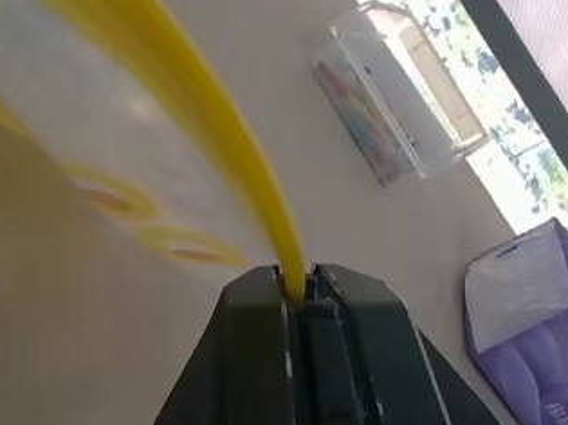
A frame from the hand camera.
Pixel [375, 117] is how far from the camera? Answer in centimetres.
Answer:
Roughly 40.2 centimetres
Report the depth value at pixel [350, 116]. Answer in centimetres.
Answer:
Roughly 40.4 centimetres
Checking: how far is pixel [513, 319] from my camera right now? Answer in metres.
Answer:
Roughly 0.370 metres
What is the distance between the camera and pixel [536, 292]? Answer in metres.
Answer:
Roughly 0.376 metres
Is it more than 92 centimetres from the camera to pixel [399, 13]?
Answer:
Nope
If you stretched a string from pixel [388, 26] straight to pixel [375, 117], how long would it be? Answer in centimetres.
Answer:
Roughly 6.1 centimetres
